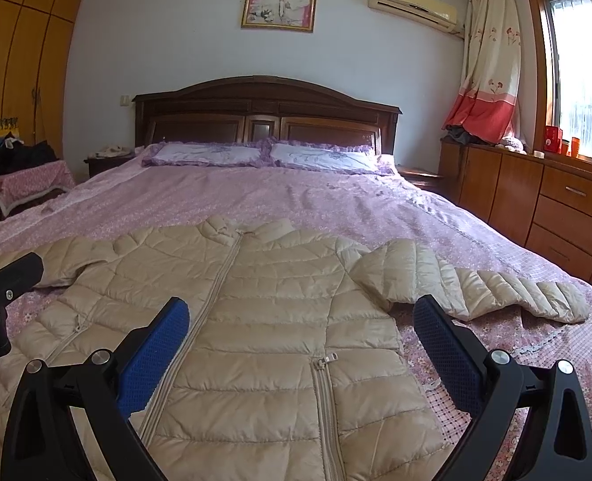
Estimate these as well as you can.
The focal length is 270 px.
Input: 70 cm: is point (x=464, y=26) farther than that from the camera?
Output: Yep
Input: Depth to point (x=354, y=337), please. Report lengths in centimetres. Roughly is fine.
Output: 27 cm
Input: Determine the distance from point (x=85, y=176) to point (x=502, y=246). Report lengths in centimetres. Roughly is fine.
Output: 286 cm
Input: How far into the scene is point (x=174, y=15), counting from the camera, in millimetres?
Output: 1501 mm
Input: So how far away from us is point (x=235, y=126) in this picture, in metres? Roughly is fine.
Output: 1.84 m
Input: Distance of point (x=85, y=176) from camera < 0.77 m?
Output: Nope
